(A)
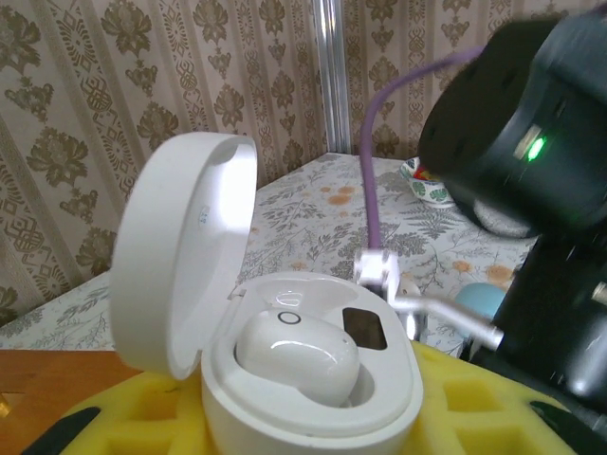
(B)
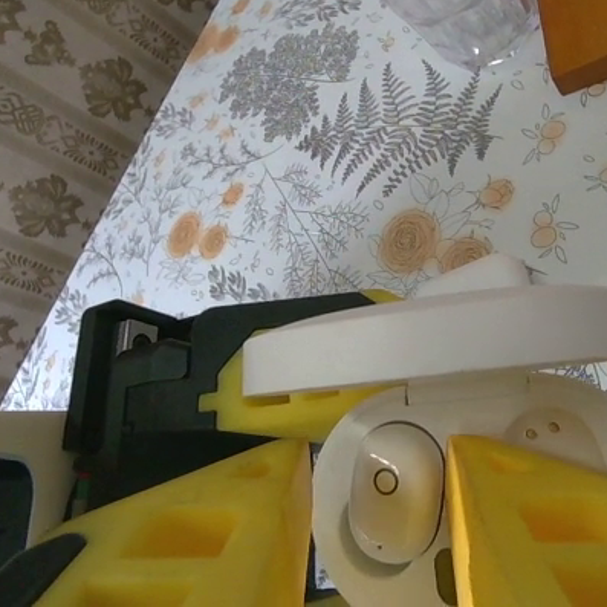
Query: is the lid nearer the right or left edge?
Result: right
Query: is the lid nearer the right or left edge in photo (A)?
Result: left
